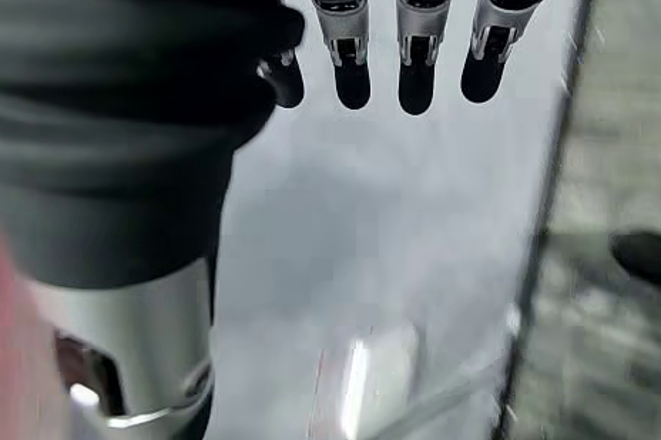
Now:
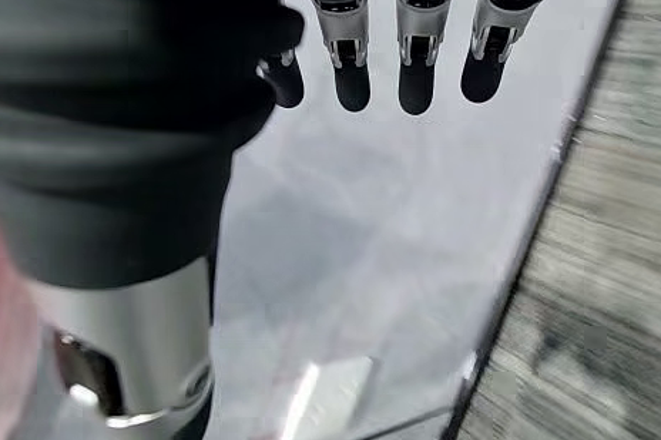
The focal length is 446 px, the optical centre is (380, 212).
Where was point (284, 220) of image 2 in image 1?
[298, 207]
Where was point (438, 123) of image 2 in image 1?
hidden
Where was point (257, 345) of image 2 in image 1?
[298, 339]
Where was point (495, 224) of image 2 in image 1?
[513, 169]
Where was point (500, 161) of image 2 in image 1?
[508, 103]
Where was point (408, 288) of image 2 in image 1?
[438, 252]
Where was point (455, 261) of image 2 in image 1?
[480, 215]
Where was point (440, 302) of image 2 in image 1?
[473, 260]
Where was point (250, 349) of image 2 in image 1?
[292, 345]
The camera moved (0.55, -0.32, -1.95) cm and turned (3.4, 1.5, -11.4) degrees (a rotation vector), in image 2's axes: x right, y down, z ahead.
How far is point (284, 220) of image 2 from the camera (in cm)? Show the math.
Same point in image 1: (298, 207)
Lens distortion: small
With the camera's turn undone = (298, 207) rotated by (-3.4, -1.5, 11.4) degrees = (286, 216)
Disparity in y = 216 - 220 = -4 px, too small to triangulate
Depth by eye: about 32.4 cm
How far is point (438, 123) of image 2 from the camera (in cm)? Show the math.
Same point in image 1: hidden, so can't triangulate
Depth by eye: about 41.7 cm
